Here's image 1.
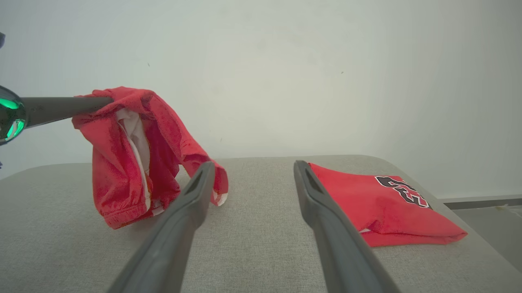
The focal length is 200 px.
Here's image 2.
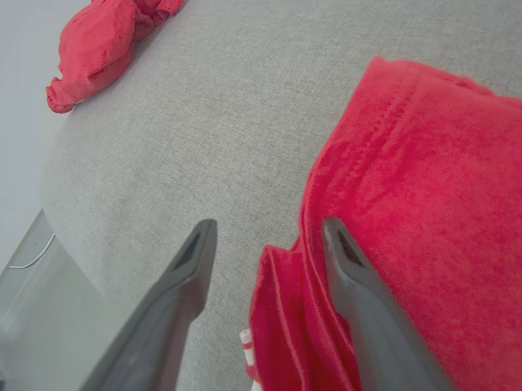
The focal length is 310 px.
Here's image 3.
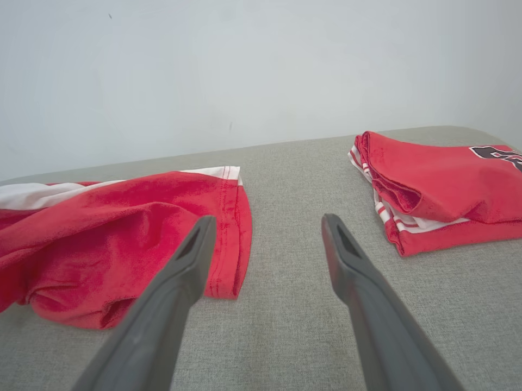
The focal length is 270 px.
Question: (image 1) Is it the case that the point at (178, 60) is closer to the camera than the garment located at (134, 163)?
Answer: no

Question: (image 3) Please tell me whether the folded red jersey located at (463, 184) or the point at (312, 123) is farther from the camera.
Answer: the point at (312, 123)

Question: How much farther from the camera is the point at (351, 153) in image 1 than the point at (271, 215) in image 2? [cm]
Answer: 51.5cm

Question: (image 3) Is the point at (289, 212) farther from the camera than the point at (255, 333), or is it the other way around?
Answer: the point at (289, 212)

